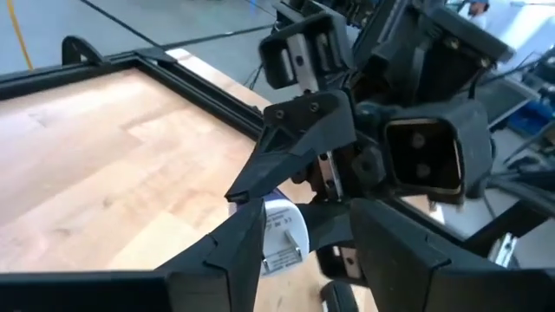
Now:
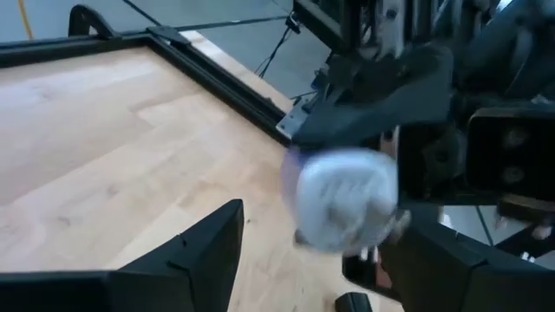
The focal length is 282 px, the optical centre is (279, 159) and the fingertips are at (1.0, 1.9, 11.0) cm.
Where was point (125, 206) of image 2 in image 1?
[119, 216]
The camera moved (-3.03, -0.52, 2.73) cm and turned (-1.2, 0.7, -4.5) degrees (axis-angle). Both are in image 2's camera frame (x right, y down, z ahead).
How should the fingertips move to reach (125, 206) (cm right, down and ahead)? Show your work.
Match in image 1: (119, 216)
Lens distortion: small
Without the rotation = (119, 216) rotated by (1.2, -0.7, 4.5) degrees = (111, 197)
Shift in x = 111 − 125 = -14 px
Pixels from centre = 111 − 279 = -168 px
Depth = (focal length × move right − pixels from centre × move ahead) ÷ shift = (282 × (-3.03) − (-168) × 2.73) ÷ (-14) = (-854.46 − (-458.64)) ÷ (-14) = -395.82 ÷ (-14) = 28.3 cm
Right of the camera ≈ -15.7 cm
Down from the camera ≈ 4.8 cm
Offset = (right, down, depth) − fingertips = (-15.7, 4.8, 28.3) − (1.0, 1.9, 11.0) = (-16.7, 2.9, 17.3) cm
Between the fingers? no
